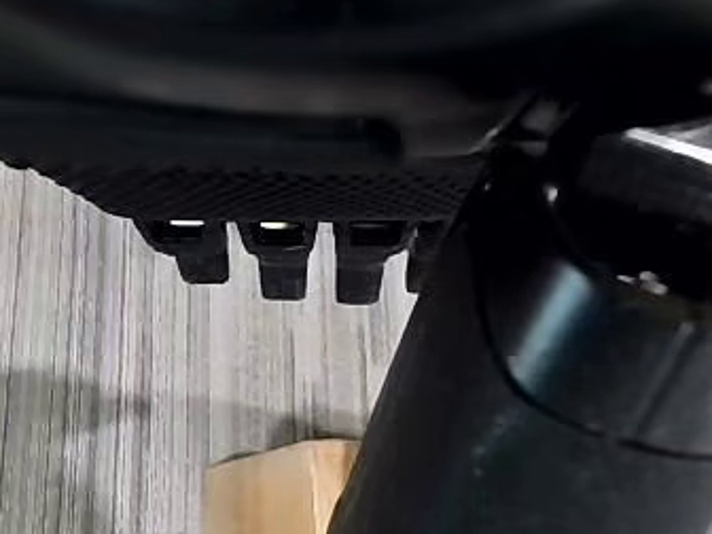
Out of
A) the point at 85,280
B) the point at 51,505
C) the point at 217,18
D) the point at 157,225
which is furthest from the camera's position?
the point at 85,280

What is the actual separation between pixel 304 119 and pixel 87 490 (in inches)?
22.14

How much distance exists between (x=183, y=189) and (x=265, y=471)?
47.9cm

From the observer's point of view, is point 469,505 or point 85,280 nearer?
point 469,505

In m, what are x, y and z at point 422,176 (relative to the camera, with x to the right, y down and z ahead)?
(0.007, -0.010, 0.076)

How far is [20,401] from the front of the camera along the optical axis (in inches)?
20.76

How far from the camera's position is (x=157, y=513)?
0.554 meters

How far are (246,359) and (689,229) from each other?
0.625m

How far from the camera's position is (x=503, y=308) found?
0.063 meters

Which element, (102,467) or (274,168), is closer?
(274,168)

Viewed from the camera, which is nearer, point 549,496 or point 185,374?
point 549,496

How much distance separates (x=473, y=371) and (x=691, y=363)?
0.020m

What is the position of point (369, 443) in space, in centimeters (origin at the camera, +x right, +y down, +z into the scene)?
(0.1, 2.2, 7.9)

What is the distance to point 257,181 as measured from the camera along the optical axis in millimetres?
82

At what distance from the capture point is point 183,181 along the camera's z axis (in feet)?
0.272

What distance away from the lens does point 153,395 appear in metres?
0.592

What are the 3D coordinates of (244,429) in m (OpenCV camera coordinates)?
(-0.115, 0.164, 0.633)

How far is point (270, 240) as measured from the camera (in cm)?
13.6

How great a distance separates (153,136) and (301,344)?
656mm

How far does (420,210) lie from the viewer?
0.288 ft

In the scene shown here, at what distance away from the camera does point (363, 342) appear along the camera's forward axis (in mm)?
767

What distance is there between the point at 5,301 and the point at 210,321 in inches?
7.47

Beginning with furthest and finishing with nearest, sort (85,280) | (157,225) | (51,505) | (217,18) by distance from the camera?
(85,280)
(51,505)
(157,225)
(217,18)
